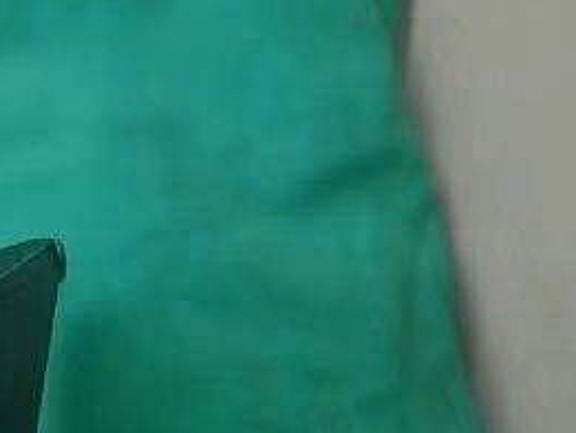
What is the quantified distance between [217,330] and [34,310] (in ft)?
0.097

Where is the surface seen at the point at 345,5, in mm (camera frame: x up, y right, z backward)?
(36, 10, -147)

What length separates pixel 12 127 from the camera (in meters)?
0.133

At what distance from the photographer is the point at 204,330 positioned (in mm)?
115

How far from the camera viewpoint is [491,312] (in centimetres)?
15.1

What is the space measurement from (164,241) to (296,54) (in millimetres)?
40

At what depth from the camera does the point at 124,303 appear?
0.115 metres

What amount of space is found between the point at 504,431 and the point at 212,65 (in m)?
0.074

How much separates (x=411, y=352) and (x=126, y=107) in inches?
2.23

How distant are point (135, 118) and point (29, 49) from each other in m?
0.024

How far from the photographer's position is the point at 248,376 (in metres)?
0.112

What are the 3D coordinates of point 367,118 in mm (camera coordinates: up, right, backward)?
(15, 12, -137)

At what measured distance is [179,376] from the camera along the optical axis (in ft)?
0.364

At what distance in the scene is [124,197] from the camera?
0.124 meters

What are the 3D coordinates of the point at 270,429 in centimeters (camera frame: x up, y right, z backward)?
(-2.6, -0.2, -10.9)

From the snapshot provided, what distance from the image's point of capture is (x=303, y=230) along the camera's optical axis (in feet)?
0.409

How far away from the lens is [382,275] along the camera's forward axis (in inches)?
4.85

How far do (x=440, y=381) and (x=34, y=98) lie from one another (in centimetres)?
7.5
